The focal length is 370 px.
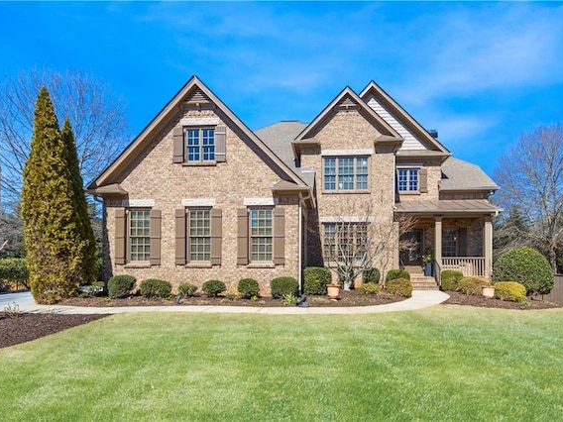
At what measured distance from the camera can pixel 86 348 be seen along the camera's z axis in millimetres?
7428

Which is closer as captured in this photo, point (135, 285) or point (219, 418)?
point (219, 418)

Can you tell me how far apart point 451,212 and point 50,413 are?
17040 mm

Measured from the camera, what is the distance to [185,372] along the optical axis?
19.7 ft

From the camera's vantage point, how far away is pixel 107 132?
24.9 m

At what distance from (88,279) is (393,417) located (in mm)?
13461

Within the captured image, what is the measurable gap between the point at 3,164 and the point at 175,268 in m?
15.5

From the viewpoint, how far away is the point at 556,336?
28.1 ft

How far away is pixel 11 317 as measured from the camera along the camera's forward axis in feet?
33.7

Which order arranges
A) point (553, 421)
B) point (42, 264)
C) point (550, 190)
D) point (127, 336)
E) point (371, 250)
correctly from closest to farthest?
point (553, 421)
point (127, 336)
point (42, 264)
point (371, 250)
point (550, 190)

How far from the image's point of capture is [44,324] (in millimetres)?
9502

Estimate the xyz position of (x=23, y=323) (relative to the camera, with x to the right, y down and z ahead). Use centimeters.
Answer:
(-662, 288, 957)

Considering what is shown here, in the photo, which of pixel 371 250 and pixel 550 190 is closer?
pixel 371 250

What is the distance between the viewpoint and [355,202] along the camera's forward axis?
17.7 m

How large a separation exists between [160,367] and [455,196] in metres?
18.2

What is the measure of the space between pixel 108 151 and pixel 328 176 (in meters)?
15.7

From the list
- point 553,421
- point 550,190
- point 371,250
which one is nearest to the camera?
point 553,421

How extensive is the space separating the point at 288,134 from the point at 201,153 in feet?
28.2

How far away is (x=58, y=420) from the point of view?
14.9 ft

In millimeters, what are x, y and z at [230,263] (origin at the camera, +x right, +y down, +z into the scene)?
(-2020, 2104, 14659)

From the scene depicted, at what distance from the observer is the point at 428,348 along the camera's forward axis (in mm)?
7316

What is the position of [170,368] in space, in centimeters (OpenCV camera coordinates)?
(-186, 264, 623)
